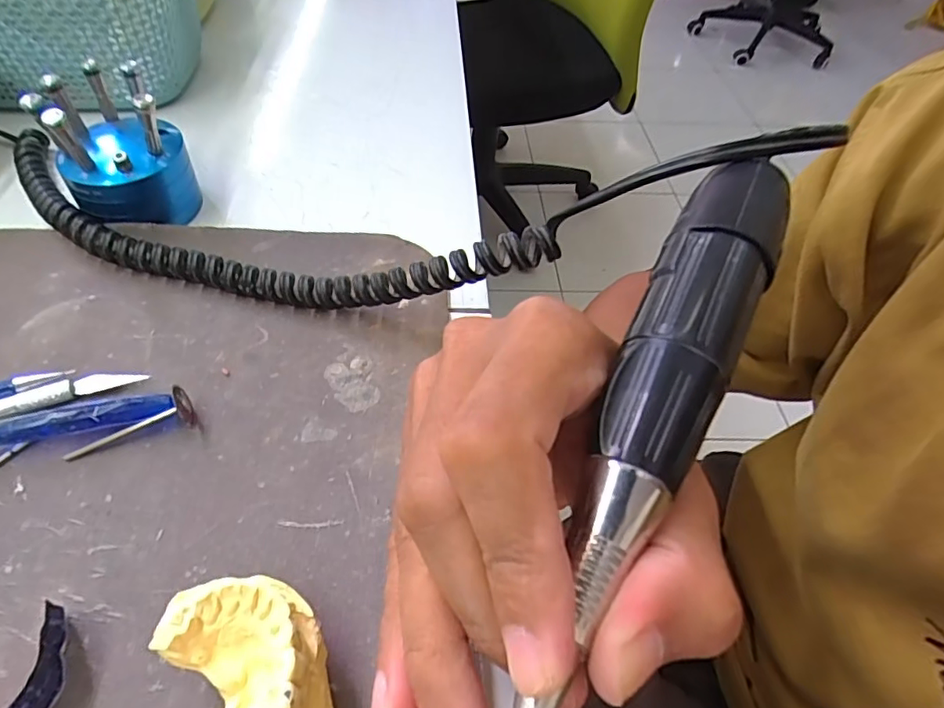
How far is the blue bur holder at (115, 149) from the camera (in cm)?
27.1
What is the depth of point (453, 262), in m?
0.217
